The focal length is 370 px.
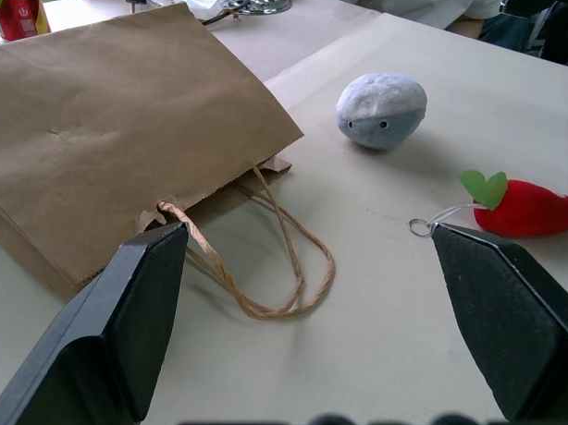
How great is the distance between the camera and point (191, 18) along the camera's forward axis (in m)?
0.29

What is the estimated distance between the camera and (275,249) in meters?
0.27

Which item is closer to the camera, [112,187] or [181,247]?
[181,247]

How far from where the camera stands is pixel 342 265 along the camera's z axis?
0.865 feet

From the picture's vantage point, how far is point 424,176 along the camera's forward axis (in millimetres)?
347

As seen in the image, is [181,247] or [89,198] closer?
[181,247]

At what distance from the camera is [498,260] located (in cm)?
7.6

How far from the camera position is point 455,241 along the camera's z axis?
9.4cm

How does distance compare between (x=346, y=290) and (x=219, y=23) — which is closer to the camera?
(x=346, y=290)

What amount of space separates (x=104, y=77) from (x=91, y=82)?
1.0 cm

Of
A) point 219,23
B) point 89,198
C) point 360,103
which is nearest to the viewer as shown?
point 89,198

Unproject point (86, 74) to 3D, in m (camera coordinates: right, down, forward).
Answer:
(-0.125, -0.088, 0.230)

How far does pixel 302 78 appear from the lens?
44.7cm

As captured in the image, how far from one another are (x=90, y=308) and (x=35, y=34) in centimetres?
49.8

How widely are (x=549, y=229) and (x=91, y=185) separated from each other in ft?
1.06

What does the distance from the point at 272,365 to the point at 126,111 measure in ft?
0.59

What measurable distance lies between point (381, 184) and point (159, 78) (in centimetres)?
20.4

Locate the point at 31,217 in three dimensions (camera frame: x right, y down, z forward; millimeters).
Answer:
(-128, 3, 183)

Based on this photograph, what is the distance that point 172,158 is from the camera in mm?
234

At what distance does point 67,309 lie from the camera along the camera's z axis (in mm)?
64

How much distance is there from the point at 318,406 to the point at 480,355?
137mm

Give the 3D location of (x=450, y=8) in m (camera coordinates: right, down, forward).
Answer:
(0.374, -0.460, 0.821)

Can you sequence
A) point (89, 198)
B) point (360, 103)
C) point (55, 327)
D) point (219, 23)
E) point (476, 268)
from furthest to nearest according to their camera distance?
point (219, 23)
point (360, 103)
point (89, 198)
point (476, 268)
point (55, 327)
